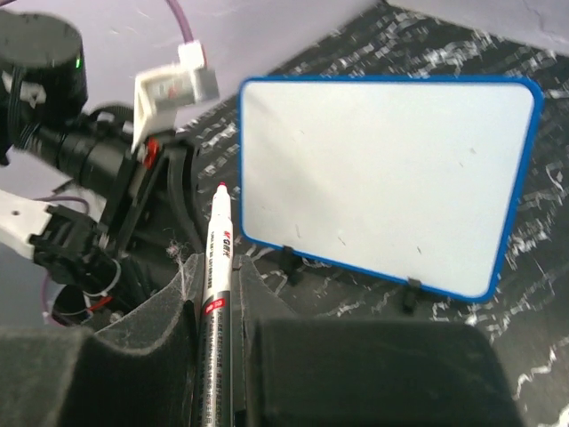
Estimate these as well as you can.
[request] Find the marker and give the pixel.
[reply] (220,227)
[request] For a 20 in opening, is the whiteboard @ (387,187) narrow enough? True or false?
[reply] true
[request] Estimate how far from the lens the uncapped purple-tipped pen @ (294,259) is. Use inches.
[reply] not visible
